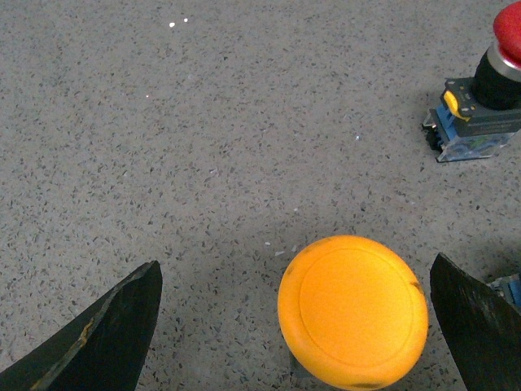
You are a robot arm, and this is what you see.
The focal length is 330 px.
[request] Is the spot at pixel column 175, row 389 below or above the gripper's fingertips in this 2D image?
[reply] below
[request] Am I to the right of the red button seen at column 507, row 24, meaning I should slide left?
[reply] no
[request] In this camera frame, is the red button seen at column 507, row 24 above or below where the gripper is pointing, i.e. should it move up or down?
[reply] up
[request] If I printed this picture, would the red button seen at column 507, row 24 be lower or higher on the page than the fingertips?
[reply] higher
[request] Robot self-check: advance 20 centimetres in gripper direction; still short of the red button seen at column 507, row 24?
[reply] no
